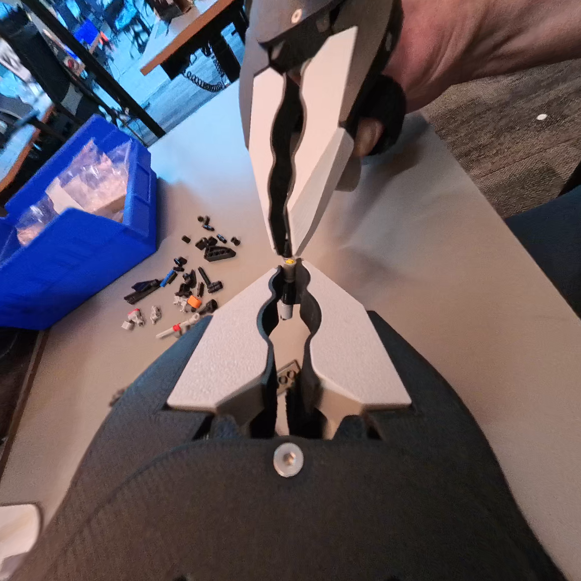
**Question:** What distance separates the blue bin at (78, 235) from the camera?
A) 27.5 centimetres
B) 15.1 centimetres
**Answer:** A

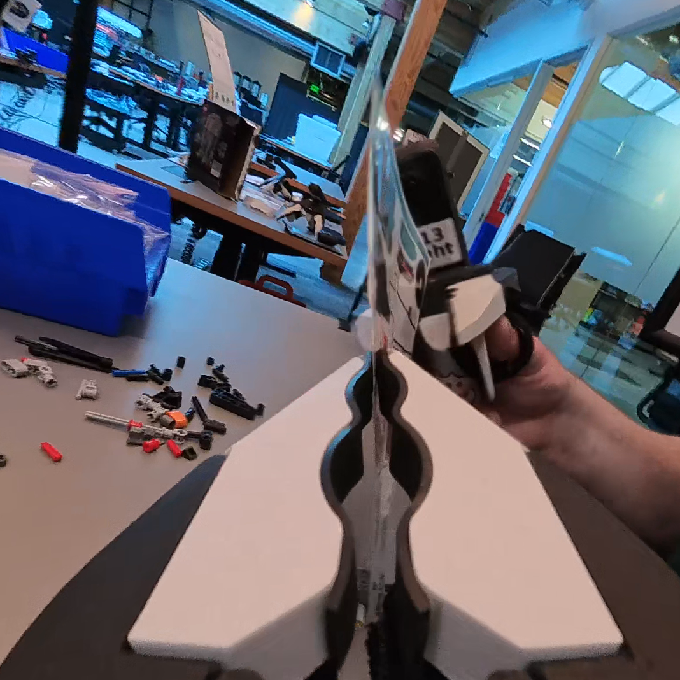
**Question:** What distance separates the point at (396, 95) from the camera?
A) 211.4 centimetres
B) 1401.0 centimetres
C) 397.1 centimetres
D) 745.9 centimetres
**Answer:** C

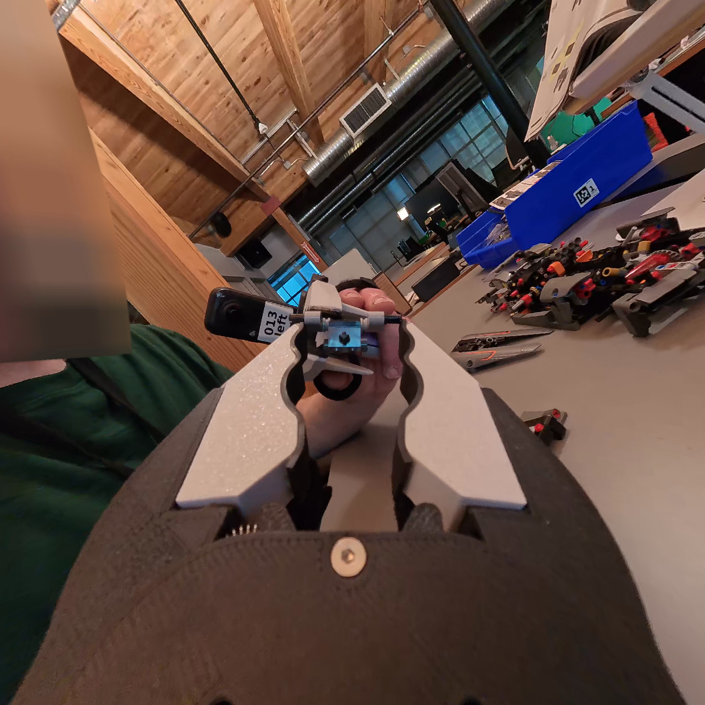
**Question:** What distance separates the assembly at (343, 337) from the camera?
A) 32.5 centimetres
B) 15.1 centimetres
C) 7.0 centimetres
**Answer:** B

